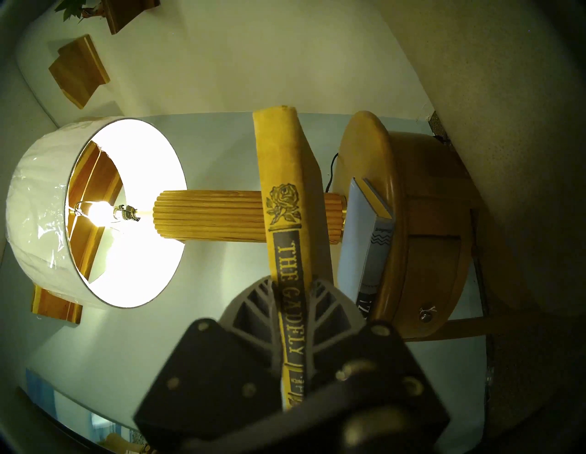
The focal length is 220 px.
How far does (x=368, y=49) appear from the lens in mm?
857

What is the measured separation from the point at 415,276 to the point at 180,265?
0.812 meters

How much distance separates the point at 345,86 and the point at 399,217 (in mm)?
1043

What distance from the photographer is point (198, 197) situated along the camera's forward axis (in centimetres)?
47.9

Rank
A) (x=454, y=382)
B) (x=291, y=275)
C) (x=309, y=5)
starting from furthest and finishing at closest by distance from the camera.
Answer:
(x=309, y=5)
(x=454, y=382)
(x=291, y=275)

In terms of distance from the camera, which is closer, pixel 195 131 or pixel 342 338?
pixel 342 338

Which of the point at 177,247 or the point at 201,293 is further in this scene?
the point at 201,293

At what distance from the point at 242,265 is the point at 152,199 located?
1.287ft

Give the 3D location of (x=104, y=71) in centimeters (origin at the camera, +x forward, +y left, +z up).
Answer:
(91.6, 96.7, 78.5)

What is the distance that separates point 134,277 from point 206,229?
364 mm

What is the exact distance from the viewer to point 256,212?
18.24 inches

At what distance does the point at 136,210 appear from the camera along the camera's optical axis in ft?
1.717

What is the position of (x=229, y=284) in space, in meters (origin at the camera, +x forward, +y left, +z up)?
(0.793, 0.220, -0.224)

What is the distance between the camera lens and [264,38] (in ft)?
2.782

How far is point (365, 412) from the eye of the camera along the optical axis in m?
0.044

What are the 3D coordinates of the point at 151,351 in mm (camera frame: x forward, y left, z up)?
(692, 482, -451)

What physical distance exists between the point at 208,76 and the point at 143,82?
370 millimetres

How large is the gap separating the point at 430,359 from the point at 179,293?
2.996 feet

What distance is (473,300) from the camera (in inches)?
29.15

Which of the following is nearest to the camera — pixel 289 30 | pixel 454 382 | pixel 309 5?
pixel 454 382

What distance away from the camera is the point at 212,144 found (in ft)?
3.647

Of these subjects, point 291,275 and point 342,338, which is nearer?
point 342,338

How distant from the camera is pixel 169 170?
2.221 feet
